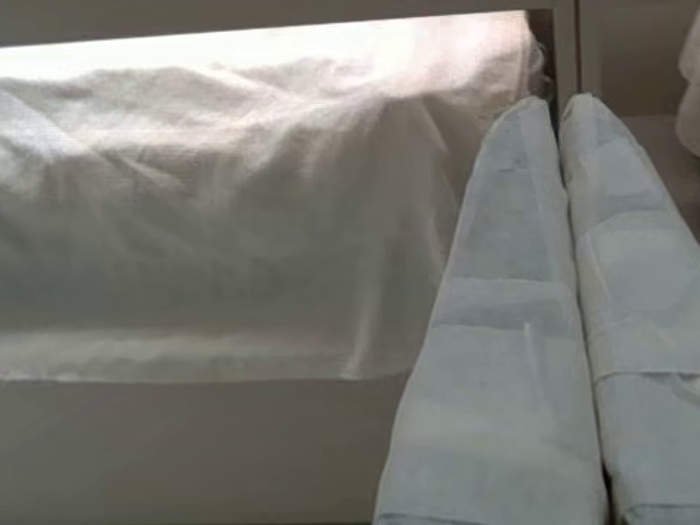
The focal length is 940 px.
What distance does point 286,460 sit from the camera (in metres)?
1.152

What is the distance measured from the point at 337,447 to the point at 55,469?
35.8cm

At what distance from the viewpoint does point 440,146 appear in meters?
0.883

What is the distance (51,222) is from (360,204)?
333 mm

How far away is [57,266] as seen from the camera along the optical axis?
3.425 ft

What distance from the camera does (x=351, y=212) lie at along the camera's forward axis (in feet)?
3.040

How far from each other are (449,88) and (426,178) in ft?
0.288

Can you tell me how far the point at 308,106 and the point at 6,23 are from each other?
0.306m

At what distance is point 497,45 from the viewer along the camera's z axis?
89.9 cm

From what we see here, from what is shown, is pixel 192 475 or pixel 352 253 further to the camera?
pixel 192 475

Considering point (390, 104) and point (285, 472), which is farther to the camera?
point (285, 472)

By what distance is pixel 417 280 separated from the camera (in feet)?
3.040

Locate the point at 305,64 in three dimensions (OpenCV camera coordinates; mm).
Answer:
(-43, -202, 954)

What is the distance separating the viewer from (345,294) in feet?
3.152

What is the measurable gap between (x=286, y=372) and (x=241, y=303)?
0.280 ft

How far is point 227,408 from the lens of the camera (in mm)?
1075

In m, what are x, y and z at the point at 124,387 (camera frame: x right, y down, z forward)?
(-0.235, 0.131, 1.059)

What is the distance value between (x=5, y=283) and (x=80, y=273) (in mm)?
87

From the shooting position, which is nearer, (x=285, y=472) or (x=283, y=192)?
(x=283, y=192)

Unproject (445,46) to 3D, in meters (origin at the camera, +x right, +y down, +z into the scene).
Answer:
(0.096, -0.214, 0.912)

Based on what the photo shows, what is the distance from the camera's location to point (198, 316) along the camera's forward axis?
1.018 meters
